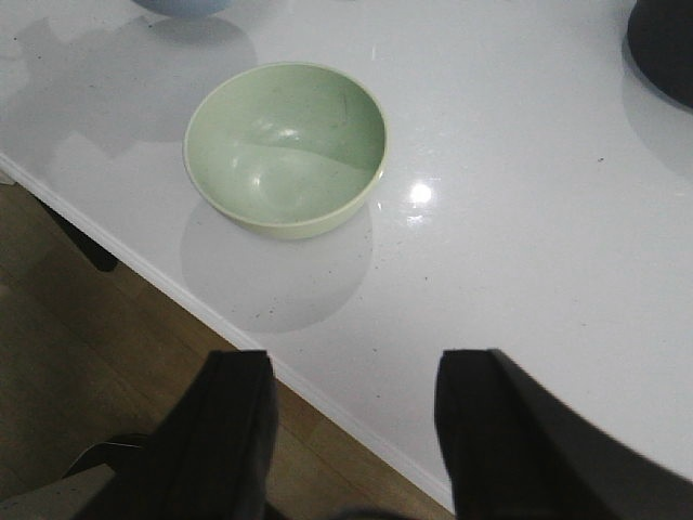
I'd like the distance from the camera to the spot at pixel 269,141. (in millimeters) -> 402 mm
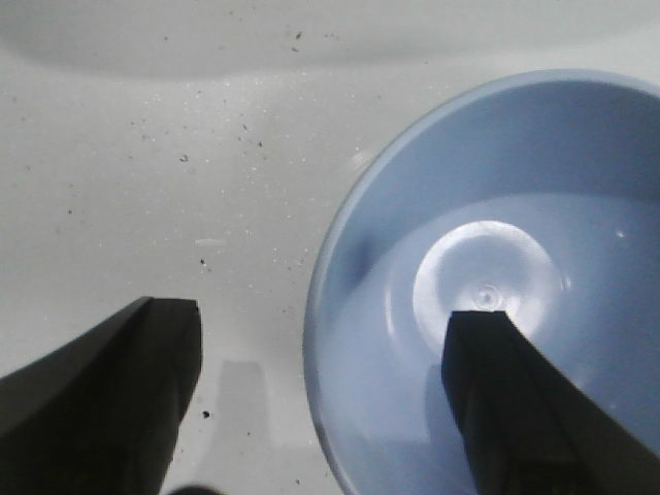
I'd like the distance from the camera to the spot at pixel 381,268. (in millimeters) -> 179 mm
